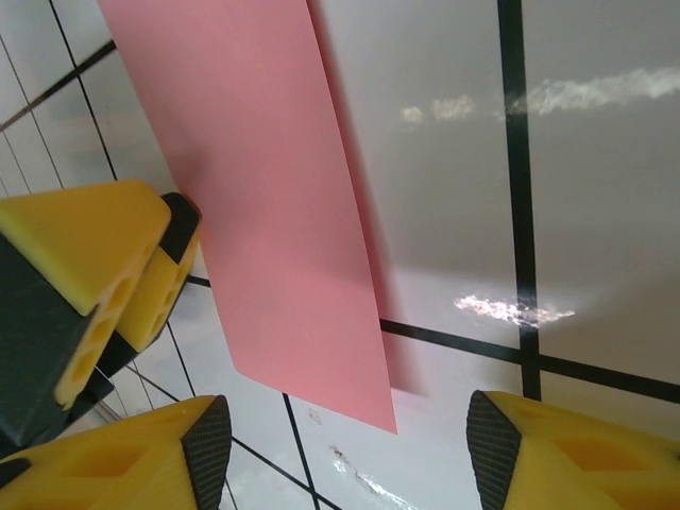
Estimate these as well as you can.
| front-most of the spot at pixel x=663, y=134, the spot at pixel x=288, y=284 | spot at pixel x=663, y=134 |
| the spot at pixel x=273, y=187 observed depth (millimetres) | 127 |
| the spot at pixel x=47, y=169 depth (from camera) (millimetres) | 287 |
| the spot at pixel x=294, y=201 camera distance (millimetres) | 123 |
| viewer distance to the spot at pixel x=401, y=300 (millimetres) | 109 |
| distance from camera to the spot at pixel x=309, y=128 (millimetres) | 109 |
